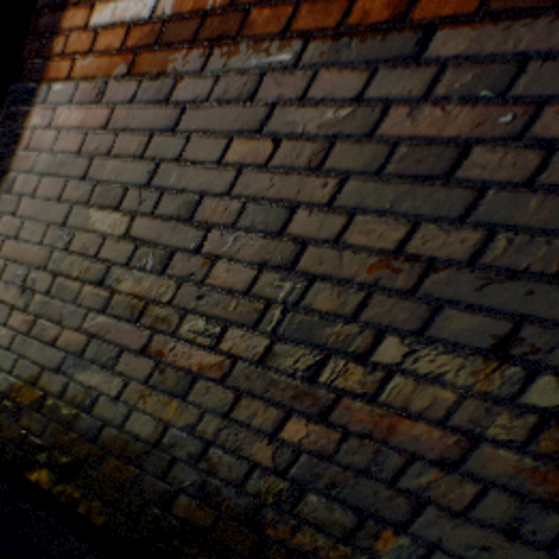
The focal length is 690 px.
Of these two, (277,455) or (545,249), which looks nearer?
(545,249)

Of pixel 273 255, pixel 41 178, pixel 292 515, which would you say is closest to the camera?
pixel 292 515

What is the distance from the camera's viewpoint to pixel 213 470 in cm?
181

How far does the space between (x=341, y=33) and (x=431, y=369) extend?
2.70 feet

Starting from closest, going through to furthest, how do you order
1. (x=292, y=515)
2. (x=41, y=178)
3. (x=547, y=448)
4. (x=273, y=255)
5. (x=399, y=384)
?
(x=547, y=448) < (x=399, y=384) < (x=292, y=515) < (x=273, y=255) < (x=41, y=178)

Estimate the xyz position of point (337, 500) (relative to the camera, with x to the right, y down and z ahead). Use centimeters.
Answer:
(13, 52, 154)

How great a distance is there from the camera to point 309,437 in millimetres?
1617

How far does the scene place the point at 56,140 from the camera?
2.48 meters

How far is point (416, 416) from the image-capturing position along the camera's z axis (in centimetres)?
144

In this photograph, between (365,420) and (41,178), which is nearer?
(365,420)

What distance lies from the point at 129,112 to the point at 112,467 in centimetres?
111

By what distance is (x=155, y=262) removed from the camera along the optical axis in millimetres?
2063

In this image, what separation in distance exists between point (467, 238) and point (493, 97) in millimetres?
283

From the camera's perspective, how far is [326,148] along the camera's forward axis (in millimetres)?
1676

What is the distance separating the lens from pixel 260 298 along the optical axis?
5.81 ft

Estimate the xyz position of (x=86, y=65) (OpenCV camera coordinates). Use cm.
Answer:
(-65, -70, 238)

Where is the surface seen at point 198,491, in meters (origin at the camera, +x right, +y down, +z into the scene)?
(-0.22, 0.59, 1.84)

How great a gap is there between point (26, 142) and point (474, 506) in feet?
6.83

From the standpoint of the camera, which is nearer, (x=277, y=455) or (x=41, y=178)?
(x=277, y=455)

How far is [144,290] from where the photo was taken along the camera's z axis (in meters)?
2.09

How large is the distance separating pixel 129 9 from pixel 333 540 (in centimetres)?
171

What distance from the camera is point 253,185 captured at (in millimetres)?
1825

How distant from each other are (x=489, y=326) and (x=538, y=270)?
14cm
